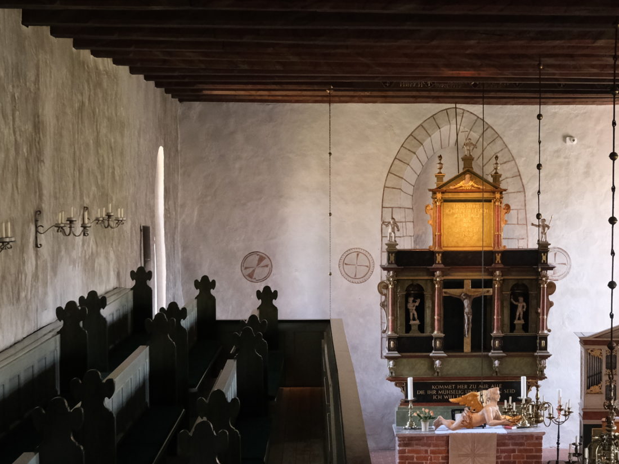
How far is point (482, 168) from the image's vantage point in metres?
19.4

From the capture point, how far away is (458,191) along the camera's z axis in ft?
58.5

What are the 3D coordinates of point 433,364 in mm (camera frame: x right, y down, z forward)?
(1968, 2110, 18064)

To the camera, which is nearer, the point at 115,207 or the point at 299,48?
the point at 299,48

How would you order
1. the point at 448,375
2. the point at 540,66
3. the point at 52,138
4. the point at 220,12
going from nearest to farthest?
the point at 220,12 < the point at 52,138 < the point at 540,66 < the point at 448,375

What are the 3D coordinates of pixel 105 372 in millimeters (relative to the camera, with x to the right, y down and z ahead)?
(-1612, 1119, 9243)

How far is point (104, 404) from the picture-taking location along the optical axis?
6.21 metres

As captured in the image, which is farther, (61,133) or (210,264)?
(210,264)

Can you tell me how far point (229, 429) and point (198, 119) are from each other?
1455 cm

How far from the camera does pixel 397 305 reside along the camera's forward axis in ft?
58.8

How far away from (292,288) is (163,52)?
843 centimetres

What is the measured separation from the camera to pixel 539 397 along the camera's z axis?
18724 millimetres

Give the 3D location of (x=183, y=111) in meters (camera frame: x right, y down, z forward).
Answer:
(-2.10, -2.02, 19.81)

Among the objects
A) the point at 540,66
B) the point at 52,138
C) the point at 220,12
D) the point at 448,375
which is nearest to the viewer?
the point at 220,12

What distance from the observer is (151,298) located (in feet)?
43.8

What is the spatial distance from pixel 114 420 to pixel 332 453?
1452mm

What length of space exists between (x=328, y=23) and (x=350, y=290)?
10.7 meters

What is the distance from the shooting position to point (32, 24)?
10.1m

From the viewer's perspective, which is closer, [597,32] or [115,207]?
[597,32]

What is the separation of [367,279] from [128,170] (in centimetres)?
611

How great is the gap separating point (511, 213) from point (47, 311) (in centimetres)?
1084

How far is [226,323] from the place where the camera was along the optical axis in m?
13.7

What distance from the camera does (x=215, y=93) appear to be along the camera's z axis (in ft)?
60.0
